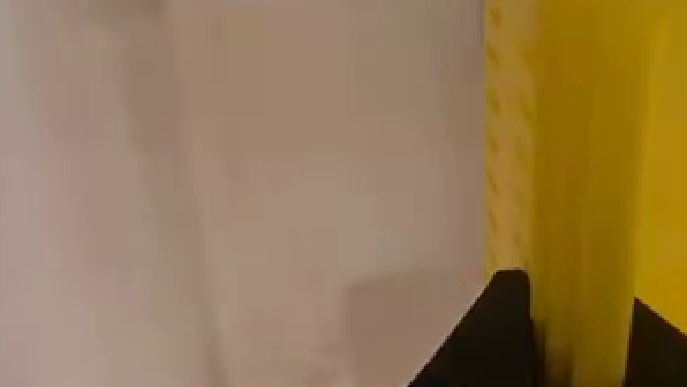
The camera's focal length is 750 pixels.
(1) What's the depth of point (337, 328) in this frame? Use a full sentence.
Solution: The camera sees point (337, 328) at a depth of 288 millimetres.
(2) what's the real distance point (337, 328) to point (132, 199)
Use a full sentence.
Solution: A string stretched from point (337, 328) to point (132, 199) would measure 87 millimetres.
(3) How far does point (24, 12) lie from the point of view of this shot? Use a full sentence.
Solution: Point (24, 12) appears at a camera distance of 239 millimetres.
